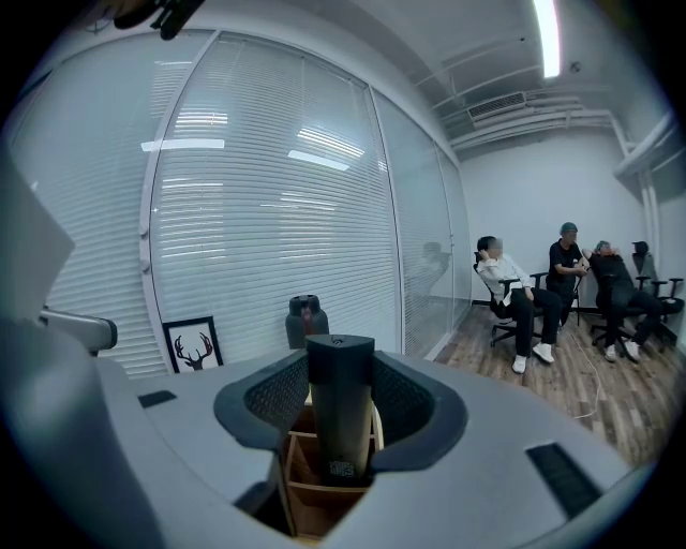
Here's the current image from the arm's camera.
Q1. How far does point [297, 250] lie from the point of view of this shot? Round it.
A1. 59 cm.

Q2. How far does point [261, 163] lie from the point of view of this shot? Round it.
A2. 49 cm.

Q3. How far does point [263, 271] lie from the point of view of this shot? Round it.
A3. 52 cm.

Q4. How far does point [359, 323] lie from the point of view of this shot? Round it.
A4. 77 cm.

Q5. How far does point [322, 139] lie from the point of view of this shot? Round it.
A5. 64 cm.

Q6. How far does point [243, 335] lie from the point of view of this shot? Round it.
A6. 47 cm.

Q7. Can you measure point [322, 139] to point [243, 335]? Round it.
A7. 89 cm.

